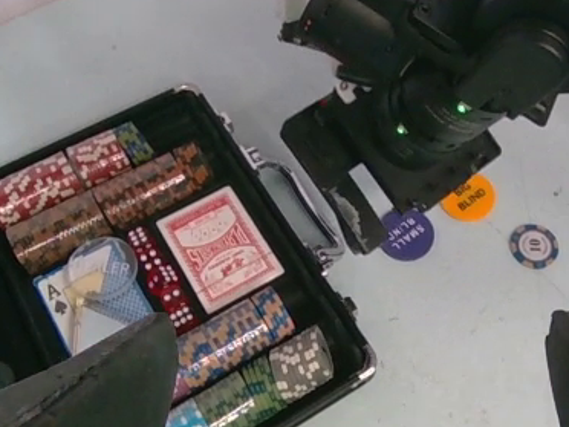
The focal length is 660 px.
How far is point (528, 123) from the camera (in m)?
0.604
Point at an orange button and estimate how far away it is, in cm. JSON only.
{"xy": [465, 211], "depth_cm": 55.9}
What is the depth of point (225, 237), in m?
0.512
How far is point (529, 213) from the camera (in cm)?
56.3
